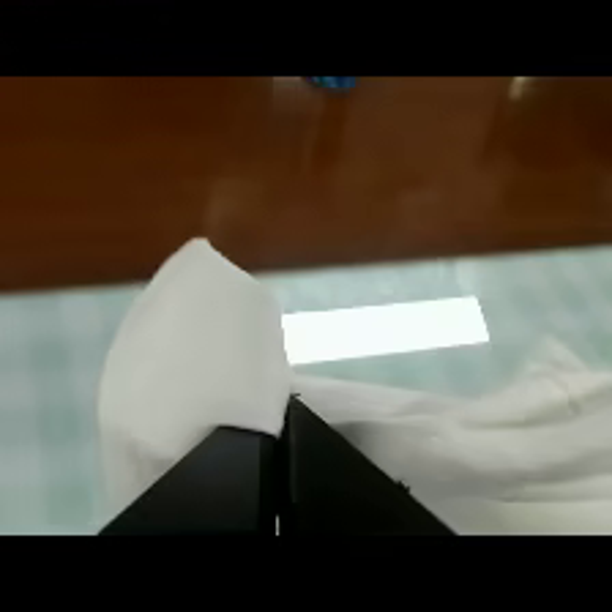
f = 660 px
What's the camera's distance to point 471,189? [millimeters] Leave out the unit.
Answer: 1036
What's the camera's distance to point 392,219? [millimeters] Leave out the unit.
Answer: 944
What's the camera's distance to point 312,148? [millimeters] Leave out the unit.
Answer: 1016
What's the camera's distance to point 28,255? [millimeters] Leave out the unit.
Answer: 756
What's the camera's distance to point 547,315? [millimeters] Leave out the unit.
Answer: 874
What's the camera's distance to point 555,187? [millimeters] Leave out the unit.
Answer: 1093
